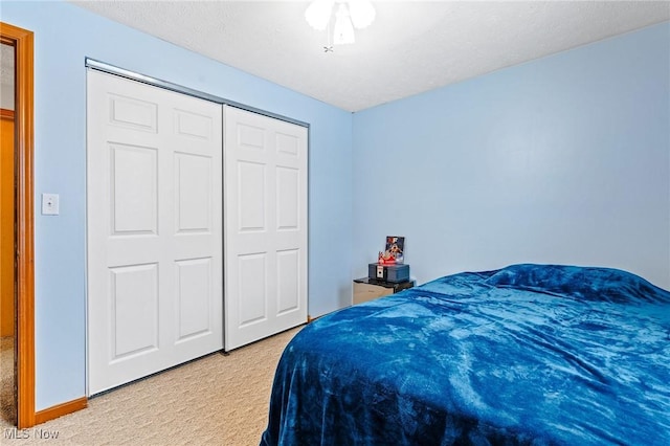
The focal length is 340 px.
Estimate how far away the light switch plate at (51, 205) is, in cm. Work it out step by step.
Opposite edges: (49, 193), (49, 215)
Actual span: about 12.1 cm
Span in pixels = 215 - 193 = 22 px
Distance from the camera = focal length * actual span / span in pixels = 340 * 12.1 / 22 = 187.0 cm
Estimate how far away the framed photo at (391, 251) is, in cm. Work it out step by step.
Opposite edges: (391, 235), (391, 263)
Actual span: about 28.1 cm
Span in pixels = 263 - 235 = 28 px
Distance from the camera = focal length * actual span / span in pixels = 340 * 28.1 / 28 = 341.2 cm
